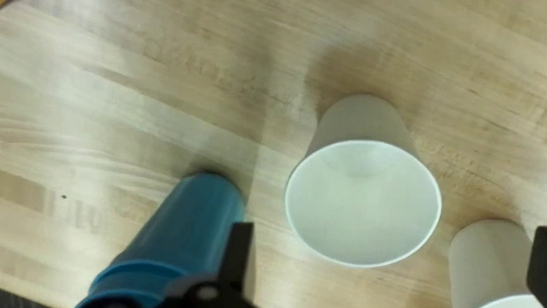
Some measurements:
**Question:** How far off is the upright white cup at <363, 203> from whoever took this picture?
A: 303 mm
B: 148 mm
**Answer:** A: 303 mm

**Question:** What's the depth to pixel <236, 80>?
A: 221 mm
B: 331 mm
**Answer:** B: 331 mm

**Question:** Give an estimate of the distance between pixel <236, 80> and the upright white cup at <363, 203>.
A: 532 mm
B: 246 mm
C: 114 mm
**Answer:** C: 114 mm

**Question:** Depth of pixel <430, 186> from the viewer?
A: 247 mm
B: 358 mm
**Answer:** A: 247 mm

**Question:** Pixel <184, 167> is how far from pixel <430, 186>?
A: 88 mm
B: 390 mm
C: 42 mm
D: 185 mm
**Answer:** D: 185 mm

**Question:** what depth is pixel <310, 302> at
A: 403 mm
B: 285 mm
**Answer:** A: 403 mm

